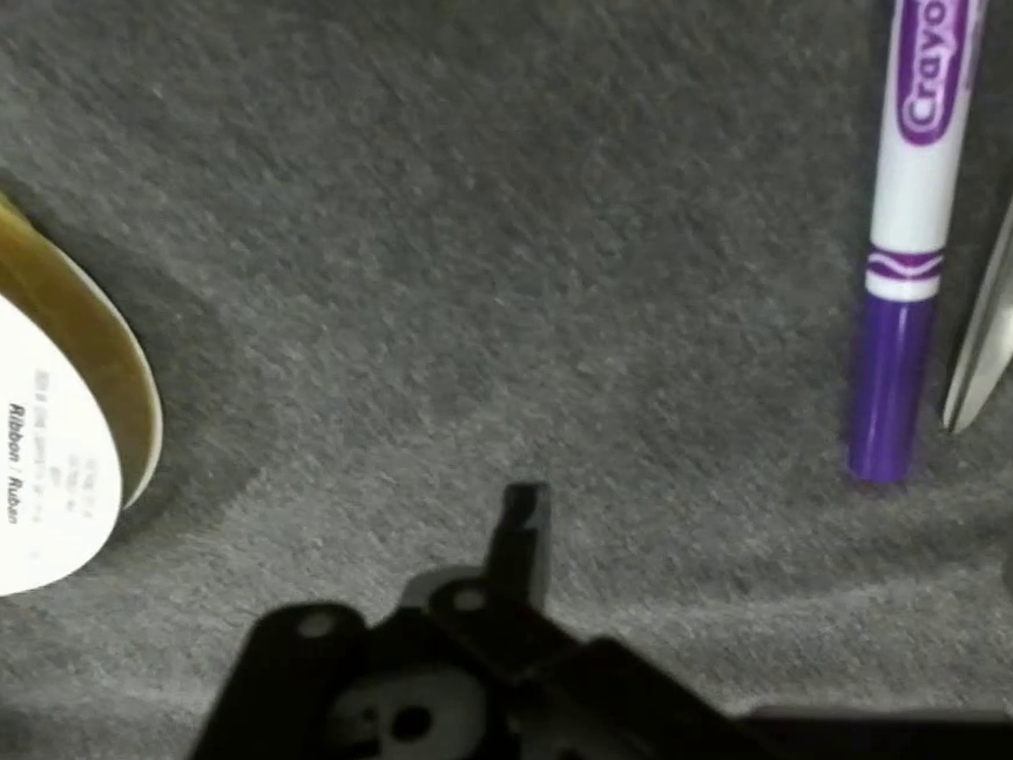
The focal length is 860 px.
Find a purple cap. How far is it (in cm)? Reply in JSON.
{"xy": [895, 321], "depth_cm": 18.1}
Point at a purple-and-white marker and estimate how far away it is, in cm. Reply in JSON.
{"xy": [895, 271], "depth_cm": 17.4}
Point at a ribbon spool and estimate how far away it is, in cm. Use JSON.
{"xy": [19, 407], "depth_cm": 18.1}
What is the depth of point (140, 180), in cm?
17.6
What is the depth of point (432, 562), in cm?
23.2
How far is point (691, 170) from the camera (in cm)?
17.4
